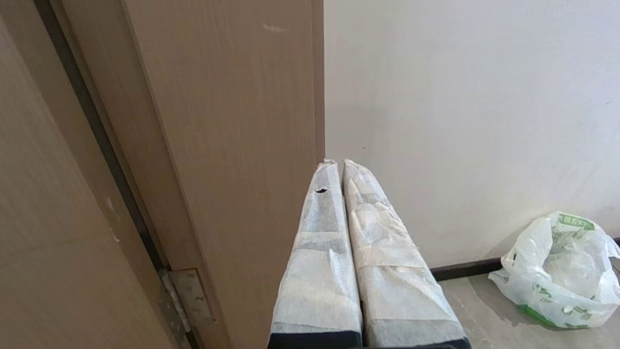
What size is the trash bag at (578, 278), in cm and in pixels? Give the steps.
Real size ≈ 24.1 cm
Edges: (543, 322), (611, 238)
Size in the image = sqrt((611 - 543)^2 + (322 - 238)^2) = 108 px
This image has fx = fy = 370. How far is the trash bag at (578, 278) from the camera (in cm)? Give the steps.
Distance = focal length * real size / size in the image = 370 * 24.1 / 108 = 82.6 cm
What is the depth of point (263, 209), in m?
0.52
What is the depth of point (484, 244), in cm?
93.3
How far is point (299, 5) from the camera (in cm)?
36.7
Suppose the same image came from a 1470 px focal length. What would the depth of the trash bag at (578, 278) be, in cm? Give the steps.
Distance = focal length * real size / size in the image = 1470 * 24.1 / 108 = 328.0 cm
